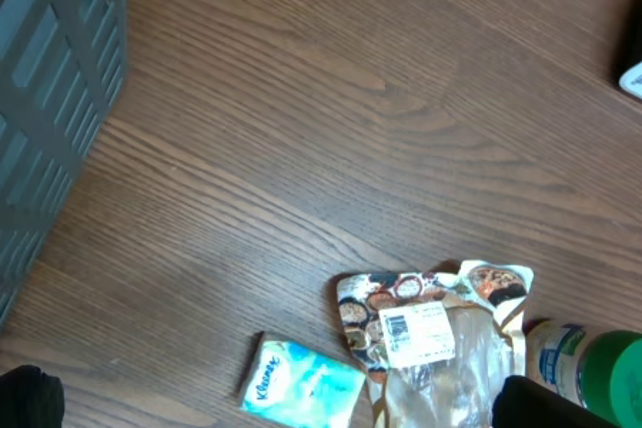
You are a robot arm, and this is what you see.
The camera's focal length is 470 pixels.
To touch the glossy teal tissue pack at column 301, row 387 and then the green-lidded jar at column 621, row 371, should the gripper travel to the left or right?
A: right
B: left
A
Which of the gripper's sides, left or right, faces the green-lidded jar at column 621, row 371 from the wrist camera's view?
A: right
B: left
A
